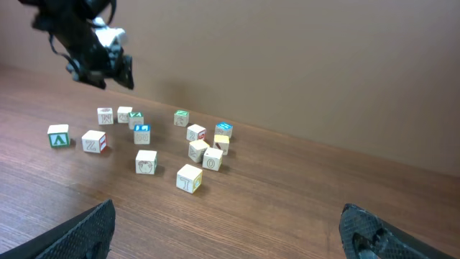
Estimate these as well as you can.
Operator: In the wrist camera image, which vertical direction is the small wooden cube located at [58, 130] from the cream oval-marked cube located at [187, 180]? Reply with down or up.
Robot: up
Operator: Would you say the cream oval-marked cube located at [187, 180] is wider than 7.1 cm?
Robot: Nope.
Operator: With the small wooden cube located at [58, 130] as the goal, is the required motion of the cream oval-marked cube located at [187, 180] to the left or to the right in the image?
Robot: left
